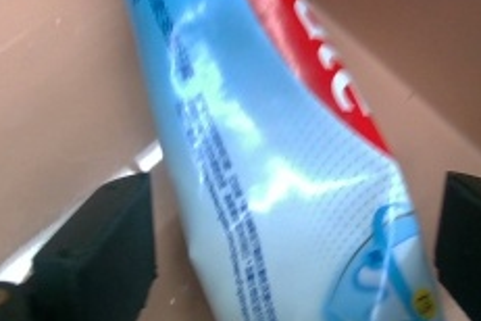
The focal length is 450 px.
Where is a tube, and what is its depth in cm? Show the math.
Pixel: (284, 182)
Opposite edges: (180, 206), (384, 145)
Size in the image = sqrt((384 - 180)^2 + (206 - 145)^2) = 213 px
True size ≈ 4.7 cm
Depth = focal length * true size / size in the image = 450 * 4.7 / 213 = 9.9 cm
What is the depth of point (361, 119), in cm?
9.4
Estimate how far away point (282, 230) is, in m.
0.09
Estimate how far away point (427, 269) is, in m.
0.09
